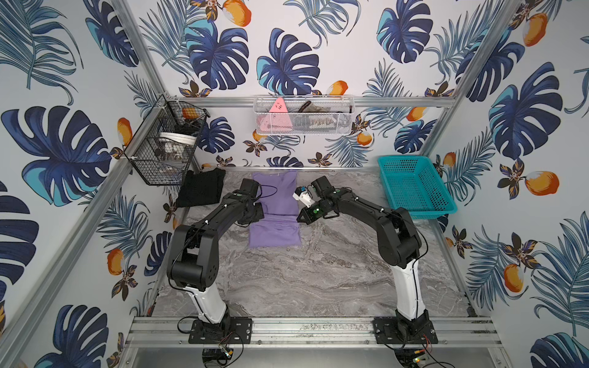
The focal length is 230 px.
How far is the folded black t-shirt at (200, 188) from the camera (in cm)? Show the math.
Edge pixels: (179, 189), (221, 187)
Real size: about 19.6 cm
Size in the image = sqrt((221 - 179)^2 + (189 - 187)^2) = 42 px
Depth = focal length * real size / size in the image = 230 * 19.6 / 42 = 107.3 cm
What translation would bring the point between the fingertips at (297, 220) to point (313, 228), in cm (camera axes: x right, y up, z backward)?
7.0, -4.0, -5.5
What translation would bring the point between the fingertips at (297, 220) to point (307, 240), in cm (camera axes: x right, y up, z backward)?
4.1, -8.7, -1.8
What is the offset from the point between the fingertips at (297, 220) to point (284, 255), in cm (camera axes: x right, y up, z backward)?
-5.4, -14.1, 2.8
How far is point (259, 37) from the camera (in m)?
0.79
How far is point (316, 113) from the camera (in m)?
0.94
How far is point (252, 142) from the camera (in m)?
1.15
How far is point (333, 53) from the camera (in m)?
0.83
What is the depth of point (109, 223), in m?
0.67
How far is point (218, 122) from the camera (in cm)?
105.9
